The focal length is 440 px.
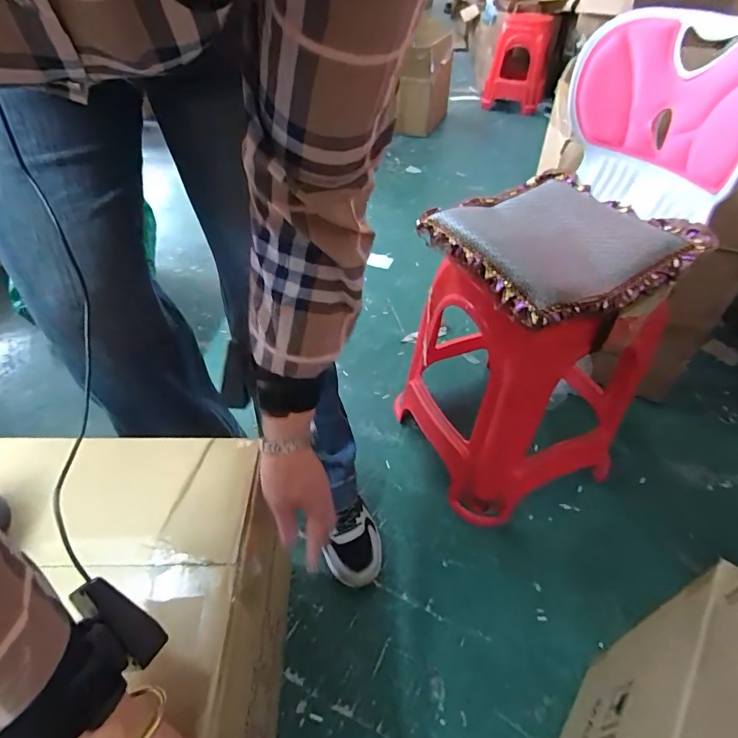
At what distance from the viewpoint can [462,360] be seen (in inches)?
47.84

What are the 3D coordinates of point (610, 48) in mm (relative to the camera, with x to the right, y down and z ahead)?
(369, -489, 675)

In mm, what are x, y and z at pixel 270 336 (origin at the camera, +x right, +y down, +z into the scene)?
(-86, -29, 386)

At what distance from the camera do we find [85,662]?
0.857 ft

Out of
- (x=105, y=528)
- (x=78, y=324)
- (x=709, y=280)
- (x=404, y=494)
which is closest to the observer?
(x=105, y=528)

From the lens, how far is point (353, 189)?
0.306m

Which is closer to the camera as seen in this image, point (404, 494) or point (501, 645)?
point (501, 645)

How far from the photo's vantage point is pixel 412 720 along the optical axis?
631mm

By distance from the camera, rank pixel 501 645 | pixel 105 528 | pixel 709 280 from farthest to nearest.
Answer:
pixel 709 280 > pixel 501 645 > pixel 105 528

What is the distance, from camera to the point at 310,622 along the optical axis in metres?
0.719

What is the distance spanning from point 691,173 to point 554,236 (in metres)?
0.191

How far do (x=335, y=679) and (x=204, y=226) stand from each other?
2.230 feet

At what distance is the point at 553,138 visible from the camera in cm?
91.9

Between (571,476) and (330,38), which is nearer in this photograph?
(330,38)

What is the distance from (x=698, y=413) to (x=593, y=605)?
675 millimetres

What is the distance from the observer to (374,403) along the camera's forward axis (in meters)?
1.080

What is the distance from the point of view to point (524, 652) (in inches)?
27.34

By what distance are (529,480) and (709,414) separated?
662mm

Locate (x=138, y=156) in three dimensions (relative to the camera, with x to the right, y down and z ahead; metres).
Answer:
(-0.276, -0.254, 0.529)

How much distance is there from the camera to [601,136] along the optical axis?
705 mm

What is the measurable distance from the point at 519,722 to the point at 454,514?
1.064ft

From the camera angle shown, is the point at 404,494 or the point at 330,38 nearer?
the point at 330,38

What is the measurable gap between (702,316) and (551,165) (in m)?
0.538
